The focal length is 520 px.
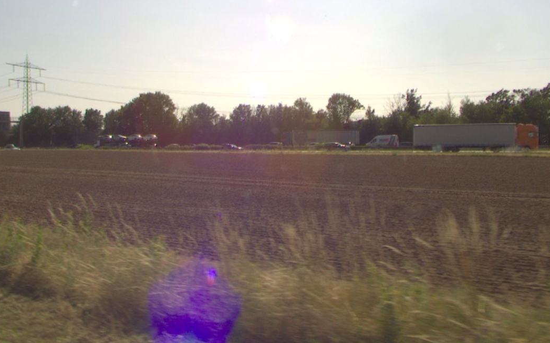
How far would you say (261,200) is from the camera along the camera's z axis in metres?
19.7

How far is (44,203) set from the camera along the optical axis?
17.0 m

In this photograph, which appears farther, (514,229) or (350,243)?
(514,229)

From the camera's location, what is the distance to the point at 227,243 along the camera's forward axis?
11206 mm

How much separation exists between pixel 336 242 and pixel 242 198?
28.5 feet

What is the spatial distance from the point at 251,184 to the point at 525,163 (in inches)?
1446

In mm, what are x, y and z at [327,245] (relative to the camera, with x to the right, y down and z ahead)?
(1124, 1558, 11572)

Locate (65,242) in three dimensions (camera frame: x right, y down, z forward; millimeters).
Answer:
(-2952, 965, 7090)

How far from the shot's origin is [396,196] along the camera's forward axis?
22.3 metres

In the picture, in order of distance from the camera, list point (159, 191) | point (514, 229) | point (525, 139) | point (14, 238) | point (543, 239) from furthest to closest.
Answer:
point (525, 139) → point (159, 191) → point (514, 229) → point (543, 239) → point (14, 238)

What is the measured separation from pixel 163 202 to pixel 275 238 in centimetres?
742

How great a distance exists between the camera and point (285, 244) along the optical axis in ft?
37.6

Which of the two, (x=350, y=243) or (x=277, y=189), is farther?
(x=277, y=189)

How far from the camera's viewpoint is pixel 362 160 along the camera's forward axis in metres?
59.2

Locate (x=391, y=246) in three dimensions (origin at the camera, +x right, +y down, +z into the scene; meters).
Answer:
(2.48, 1.55, 11.49)

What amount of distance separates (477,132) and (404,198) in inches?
2390

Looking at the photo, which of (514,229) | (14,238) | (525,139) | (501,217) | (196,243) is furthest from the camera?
(525,139)

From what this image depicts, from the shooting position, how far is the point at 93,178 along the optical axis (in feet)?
92.3

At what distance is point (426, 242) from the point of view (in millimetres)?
12119

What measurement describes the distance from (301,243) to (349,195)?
36.1ft

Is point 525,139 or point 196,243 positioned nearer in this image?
point 196,243

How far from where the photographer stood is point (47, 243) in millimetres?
7726

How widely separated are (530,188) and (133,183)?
2017cm
